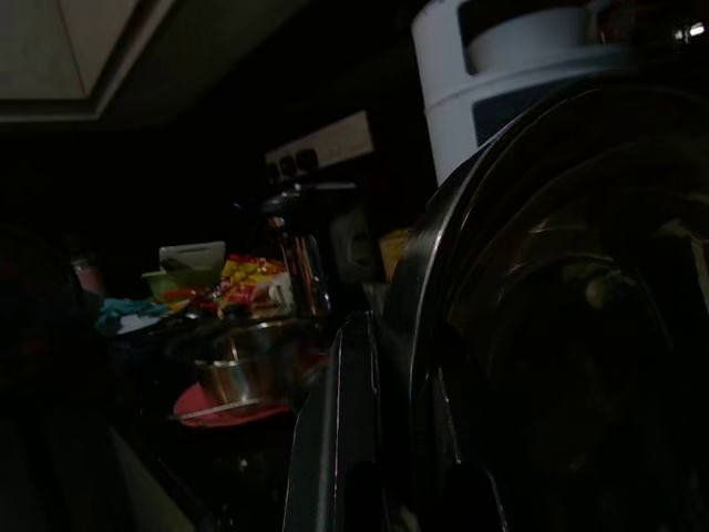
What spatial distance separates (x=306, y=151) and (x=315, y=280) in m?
0.418

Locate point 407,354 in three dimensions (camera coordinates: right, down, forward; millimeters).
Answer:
(10, 16, 77)

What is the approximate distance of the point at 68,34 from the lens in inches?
50.02

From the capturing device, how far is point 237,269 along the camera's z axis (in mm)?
1140

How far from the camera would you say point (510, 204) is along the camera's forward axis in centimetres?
11.5

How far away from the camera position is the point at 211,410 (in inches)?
20.86

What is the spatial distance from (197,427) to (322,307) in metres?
0.300

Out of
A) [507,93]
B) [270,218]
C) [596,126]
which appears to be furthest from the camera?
[270,218]

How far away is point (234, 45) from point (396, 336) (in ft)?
3.764

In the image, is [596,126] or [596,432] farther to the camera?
[596,432]

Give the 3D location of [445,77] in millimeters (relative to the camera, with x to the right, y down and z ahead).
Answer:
(102, -195, 485)

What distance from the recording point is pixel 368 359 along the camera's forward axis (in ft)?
0.258

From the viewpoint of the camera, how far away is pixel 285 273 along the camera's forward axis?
3.622ft

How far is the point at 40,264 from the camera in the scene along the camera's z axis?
3.020 feet

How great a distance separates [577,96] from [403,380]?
0.069 metres

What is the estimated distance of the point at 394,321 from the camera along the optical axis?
82mm

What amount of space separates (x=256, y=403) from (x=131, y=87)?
101.2cm

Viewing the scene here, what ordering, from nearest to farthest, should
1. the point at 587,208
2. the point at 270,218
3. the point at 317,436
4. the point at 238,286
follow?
1. the point at 317,436
2. the point at 587,208
3. the point at 270,218
4. the point at 238,286

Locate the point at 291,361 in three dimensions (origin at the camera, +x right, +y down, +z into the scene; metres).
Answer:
(-0.073, 0.128, 0.554)

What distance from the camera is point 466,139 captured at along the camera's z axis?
1.636 ft

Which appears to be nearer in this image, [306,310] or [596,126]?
[596,126]

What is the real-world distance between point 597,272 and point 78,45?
59.60 inches

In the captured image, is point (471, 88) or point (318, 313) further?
point (318, 313)
